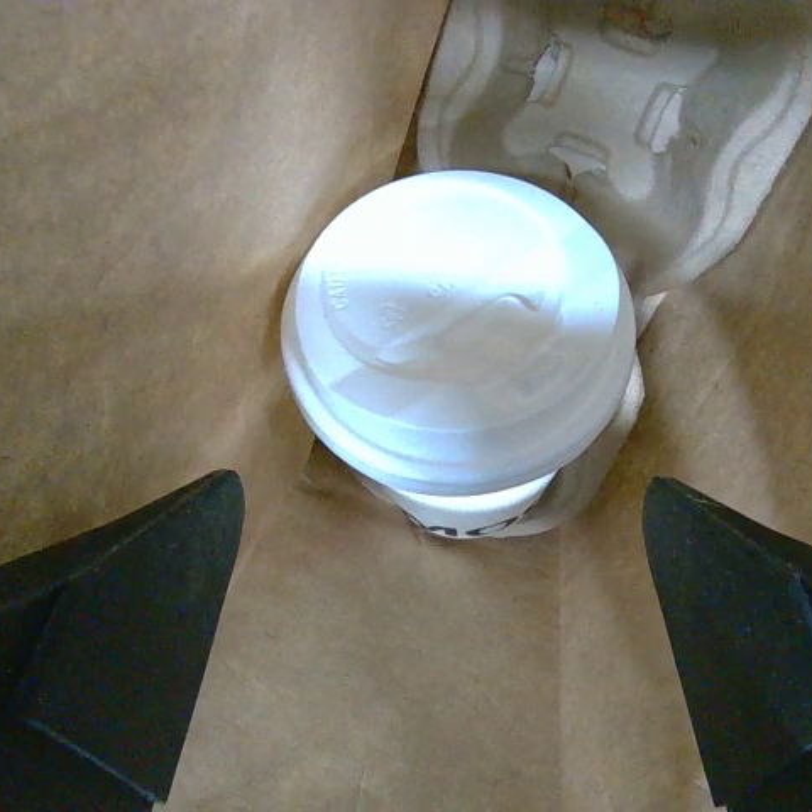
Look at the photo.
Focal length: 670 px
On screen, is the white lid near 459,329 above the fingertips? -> yes
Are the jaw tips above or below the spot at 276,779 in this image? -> above
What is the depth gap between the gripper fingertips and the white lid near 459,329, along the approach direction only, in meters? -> 0.028
